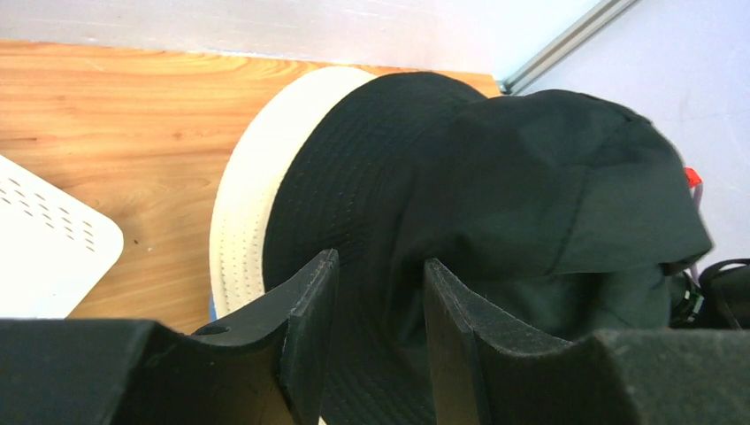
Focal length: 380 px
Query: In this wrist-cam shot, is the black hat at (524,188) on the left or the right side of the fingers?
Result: right
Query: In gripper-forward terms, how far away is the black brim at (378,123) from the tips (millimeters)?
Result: Approx. 79 millimeters.
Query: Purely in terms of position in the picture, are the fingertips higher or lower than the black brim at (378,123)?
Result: The fingertips are lower in the picture.
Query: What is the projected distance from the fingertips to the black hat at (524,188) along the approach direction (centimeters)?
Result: Around 1.3 centimeters to go.
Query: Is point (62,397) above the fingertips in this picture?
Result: No.
